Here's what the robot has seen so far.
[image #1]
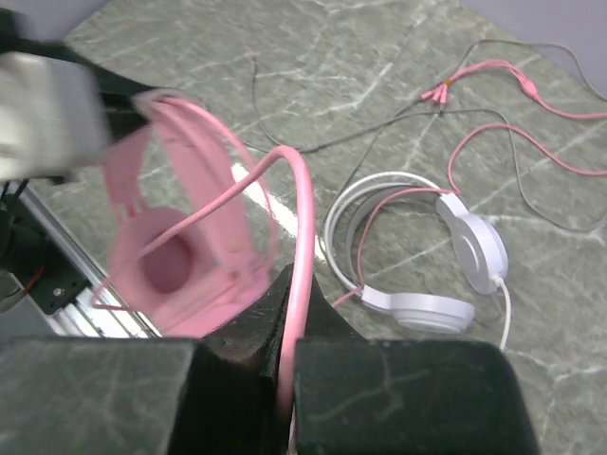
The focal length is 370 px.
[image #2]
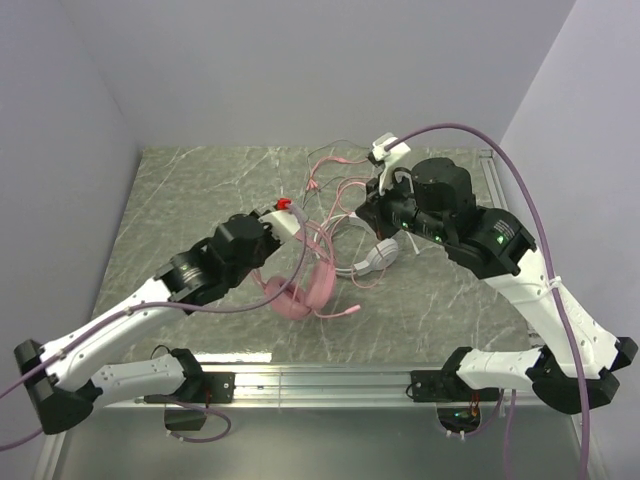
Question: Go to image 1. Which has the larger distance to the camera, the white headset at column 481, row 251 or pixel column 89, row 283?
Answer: Pixel column 89, row 283

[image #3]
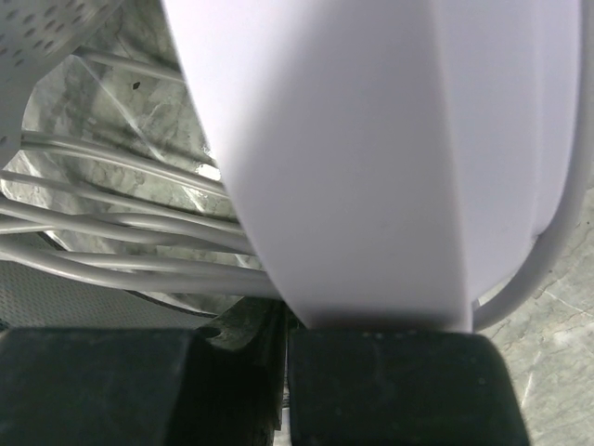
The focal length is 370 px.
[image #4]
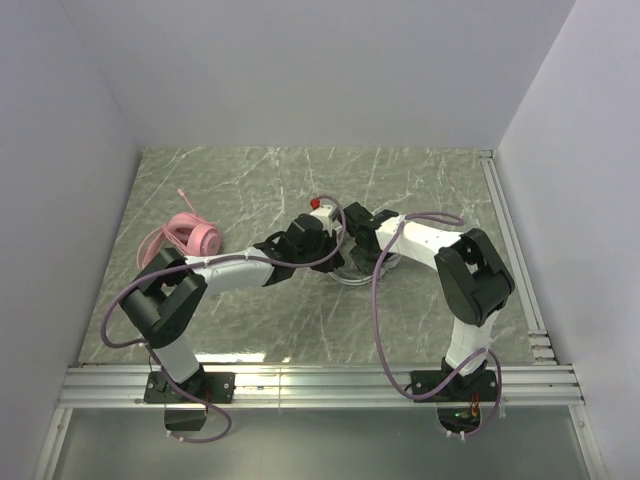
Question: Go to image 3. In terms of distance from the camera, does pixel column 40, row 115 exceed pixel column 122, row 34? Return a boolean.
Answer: True

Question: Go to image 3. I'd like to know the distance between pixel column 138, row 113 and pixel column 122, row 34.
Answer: 3 cm

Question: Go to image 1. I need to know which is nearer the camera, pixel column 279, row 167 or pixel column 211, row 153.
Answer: Pixel column 211, row 153

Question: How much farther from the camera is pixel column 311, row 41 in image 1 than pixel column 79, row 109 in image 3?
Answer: 48 cm

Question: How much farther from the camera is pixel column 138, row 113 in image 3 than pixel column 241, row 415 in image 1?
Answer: 8 cm

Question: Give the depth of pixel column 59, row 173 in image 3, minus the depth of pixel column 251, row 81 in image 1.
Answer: -45 cm

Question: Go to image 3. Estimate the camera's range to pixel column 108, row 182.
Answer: 16 cm

